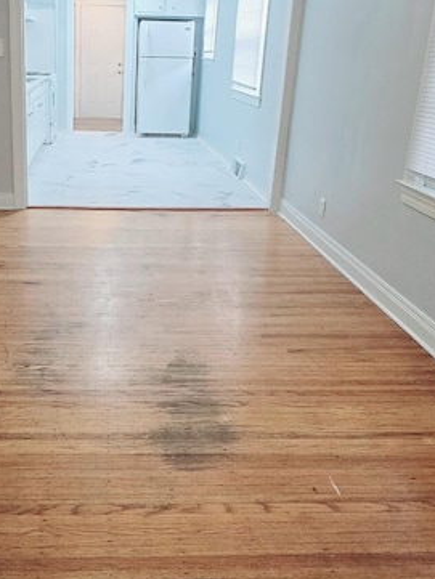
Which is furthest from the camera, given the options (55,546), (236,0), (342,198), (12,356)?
(236,0)

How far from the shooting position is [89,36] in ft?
26.1

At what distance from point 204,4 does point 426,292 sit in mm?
6360

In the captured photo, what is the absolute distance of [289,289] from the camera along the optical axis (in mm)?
3213

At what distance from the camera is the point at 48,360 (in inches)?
87.6

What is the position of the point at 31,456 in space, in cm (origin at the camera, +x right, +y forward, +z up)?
(-62, 172, -53)

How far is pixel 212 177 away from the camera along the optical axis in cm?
574

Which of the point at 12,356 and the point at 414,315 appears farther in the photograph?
the point at 414,315

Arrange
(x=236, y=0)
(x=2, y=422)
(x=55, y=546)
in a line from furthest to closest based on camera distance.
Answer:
(x=236, y=0), (x=2, y=422), (x=55, y=546)

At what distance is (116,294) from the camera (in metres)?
2.86

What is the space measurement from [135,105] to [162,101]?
1.36 ft

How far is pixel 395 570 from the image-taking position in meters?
1.60

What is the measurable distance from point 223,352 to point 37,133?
14.2 ft

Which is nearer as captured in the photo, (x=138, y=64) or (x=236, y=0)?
(x=236, y=0)

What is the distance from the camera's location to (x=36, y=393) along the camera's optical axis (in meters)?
2.01

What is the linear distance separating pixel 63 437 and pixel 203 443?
48 centimetres

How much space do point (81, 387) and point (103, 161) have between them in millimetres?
4470

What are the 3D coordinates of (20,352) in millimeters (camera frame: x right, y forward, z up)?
(-876, 2251, -266)

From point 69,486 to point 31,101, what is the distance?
4567 mm

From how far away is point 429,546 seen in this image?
1.69m

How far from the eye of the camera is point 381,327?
2892 mm

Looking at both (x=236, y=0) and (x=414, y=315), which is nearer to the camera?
(x=414, y=315)

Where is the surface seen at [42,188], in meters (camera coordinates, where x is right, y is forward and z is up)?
(-1.71, 4.81, 0.98)
